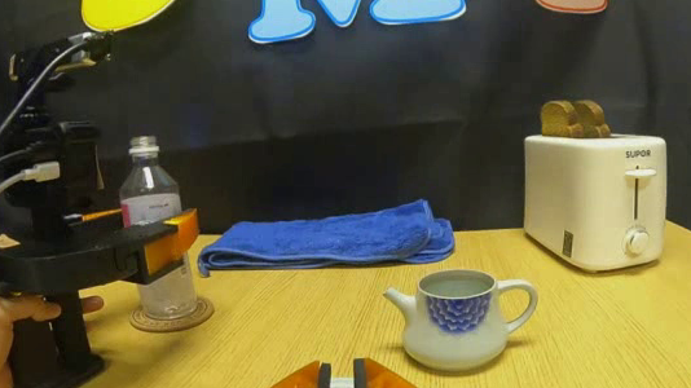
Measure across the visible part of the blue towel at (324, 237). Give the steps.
Physical span ≈ 34.6 cm
Edges: (211, 244), (451, 230)
Apparent span = √((451 - 211)² + (244 - 230)²) = 240 px
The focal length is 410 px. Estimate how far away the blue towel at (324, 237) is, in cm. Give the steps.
Depth = focal length × physical span / apparent span = 410 × 34.6 / 240 = 59.1 cm
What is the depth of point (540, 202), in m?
0.51
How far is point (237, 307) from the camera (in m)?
0.41
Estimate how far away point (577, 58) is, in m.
0.57
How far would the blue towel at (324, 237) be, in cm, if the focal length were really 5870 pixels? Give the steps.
Depth = focal length × physical span / apparent span = 5870 × 34.6 / 240 = 846.3 cm
